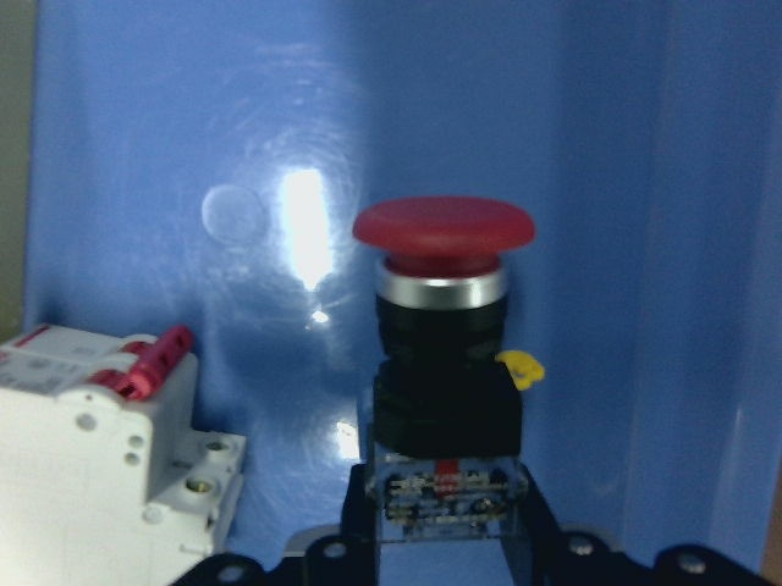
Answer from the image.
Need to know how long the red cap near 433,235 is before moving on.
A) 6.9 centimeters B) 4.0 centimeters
B) 4.0 centimeters
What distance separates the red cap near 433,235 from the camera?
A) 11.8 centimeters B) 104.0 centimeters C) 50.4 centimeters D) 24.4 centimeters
A) 11.8 centimeters
